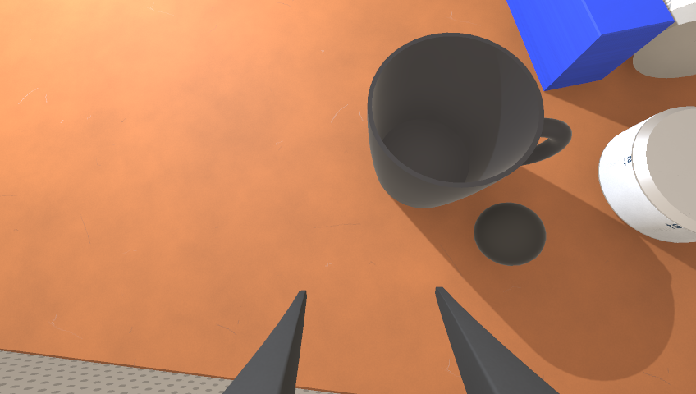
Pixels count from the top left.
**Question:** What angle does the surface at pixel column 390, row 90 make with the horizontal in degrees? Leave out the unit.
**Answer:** 86

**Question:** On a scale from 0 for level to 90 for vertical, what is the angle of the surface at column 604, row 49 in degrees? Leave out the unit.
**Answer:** 90

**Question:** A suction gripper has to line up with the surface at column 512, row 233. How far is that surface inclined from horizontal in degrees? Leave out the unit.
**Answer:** 21

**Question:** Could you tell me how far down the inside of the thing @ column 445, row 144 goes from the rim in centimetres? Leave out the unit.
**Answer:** 7.5

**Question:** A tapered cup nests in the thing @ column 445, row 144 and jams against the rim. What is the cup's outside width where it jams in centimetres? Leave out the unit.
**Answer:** 8.0

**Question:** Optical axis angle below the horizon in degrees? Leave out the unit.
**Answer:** 76

